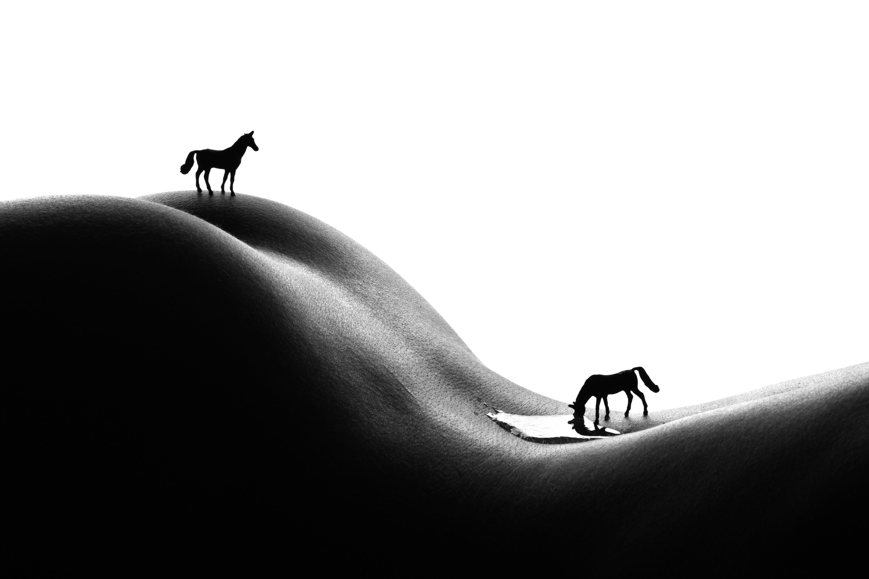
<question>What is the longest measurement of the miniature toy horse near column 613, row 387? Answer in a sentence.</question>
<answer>The overall length of the miniature toy horse near column 613, row 387 works out to 42 mm.</answer>
